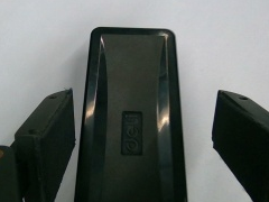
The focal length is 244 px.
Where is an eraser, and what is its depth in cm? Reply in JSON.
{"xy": [132, 126], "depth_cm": 12.1}
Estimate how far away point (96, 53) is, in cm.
13.8
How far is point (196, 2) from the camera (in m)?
0.192
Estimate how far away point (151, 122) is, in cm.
12.2
